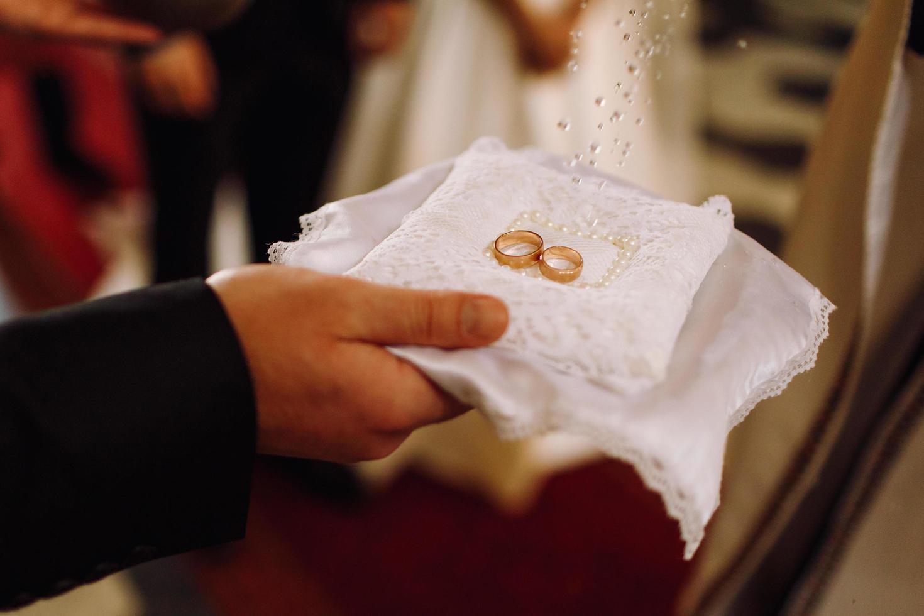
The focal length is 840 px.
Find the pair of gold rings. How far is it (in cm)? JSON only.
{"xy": [539, 256], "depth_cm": 35.9}
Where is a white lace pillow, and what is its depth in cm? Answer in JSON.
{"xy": [630, 428], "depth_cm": 30.9}
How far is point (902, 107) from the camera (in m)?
0.397
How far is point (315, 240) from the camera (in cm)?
37.8
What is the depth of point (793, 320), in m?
0.345
